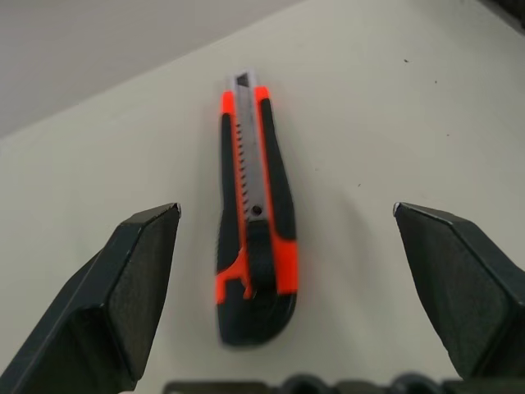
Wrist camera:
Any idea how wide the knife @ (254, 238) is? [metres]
0.033 m
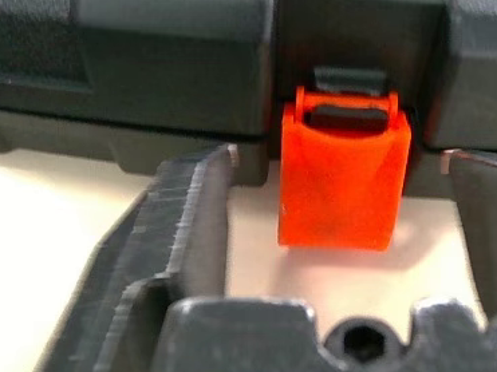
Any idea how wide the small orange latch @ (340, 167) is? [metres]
0.028 m
